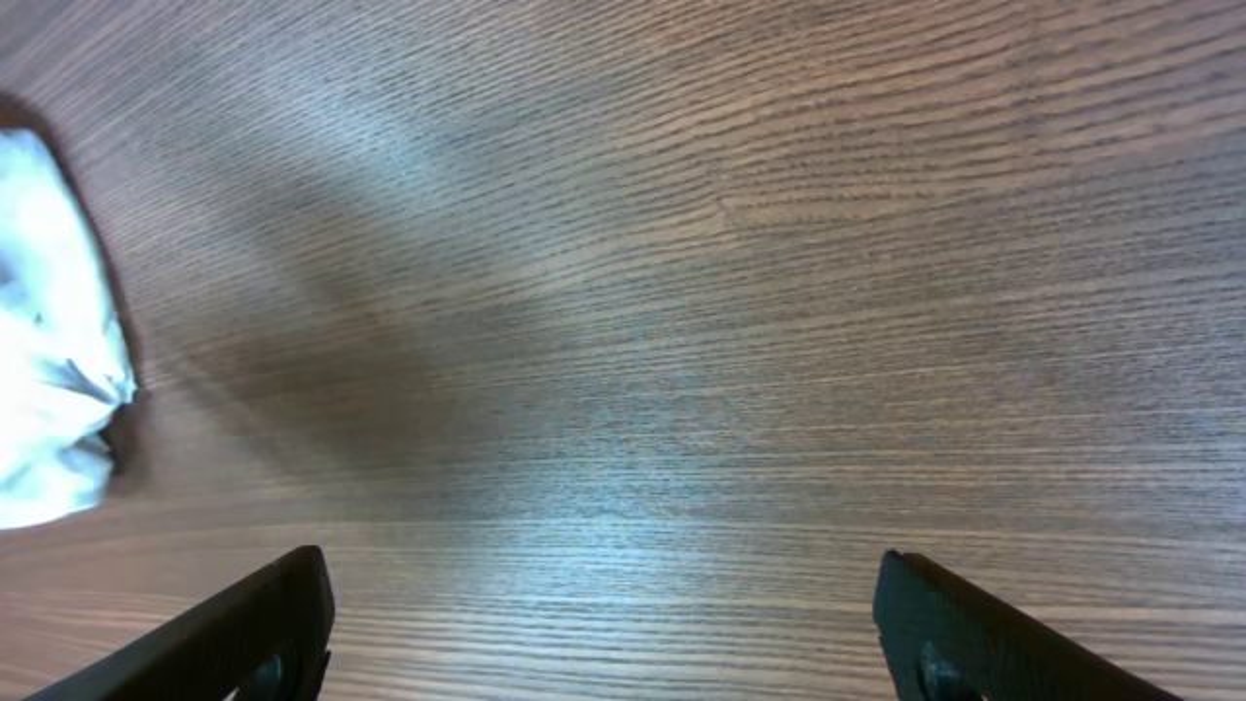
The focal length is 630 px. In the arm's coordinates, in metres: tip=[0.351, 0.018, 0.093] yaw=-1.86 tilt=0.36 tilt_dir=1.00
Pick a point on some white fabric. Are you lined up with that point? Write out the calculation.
White fabric: at (67, 378)
Going straight down, the gripper lands at: (741, 358)
Offset right in the picture ≈ -0.349 m
Offset up in the picture ≈ -0.059 m
Picture right, in the arm's axes = (cos(yaw), sin(yaw)) = (cos(-1.86), sin(-1.86)) = (-0.285, -0.958)
Picture up, in the arm's axes = (-sin(yaw), cos(yaw)) = (0.958, -0.285)
Move = offset right × picture right + offset up × picture up = -0.349 × (-0.285, -0.958) + (-0.059) × (0.958, -0.285) = (0.043, 0.351) m
Goal = tip + move = (0.351, 0.018) + (0.043, 0.351) = (0.394, 0.369) m
Distance to move = √(0.043² + 0.351²) = 0.354 m
Lined up (within 0.02 m)? 0.354 ≥ 0.02, so no
